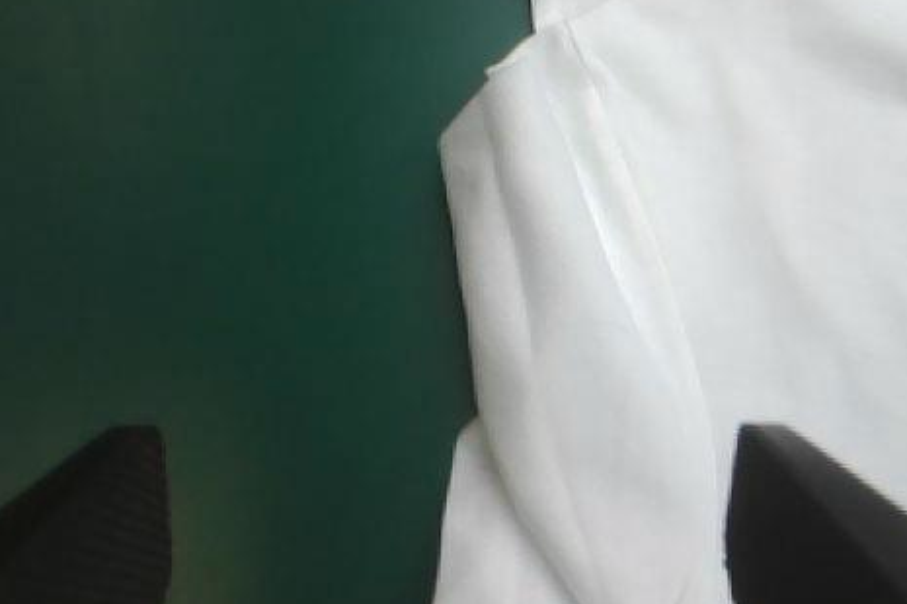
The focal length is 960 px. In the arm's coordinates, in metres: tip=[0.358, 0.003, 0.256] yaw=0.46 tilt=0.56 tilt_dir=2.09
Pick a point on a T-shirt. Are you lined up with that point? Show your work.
T-shirt: at (802, 209)
Going straight down, the gripper lands at: (475, 456)
Gap right in the image ≈ 0.111 m
Gap up in the image ≈ 0.077 m
Image right, in the arm's axes = (cos(yaw), sin(yaw)) = (cos(0.46), sin(0.46)) = (0.896, 0.444)
Image up, in the arm's axes = (-sin(yaw), cos(yaw)) = (-0.444, 0.896)
Move = gap right × image right + gap up × image up = 0.111 × (0.896, 0.444) + 0.077 × (-0.444, 0.896) = (0.065, 0.118) m
New position = tip + move = (0.358, 0.003) + (0.065, 0.118) = (0.423, 0.121) m
Distance to move = √(0.065² + 0.118²) = 0.135 m
Lined up (within 0.02 m)? 0.135 ≥ 0.02, so no
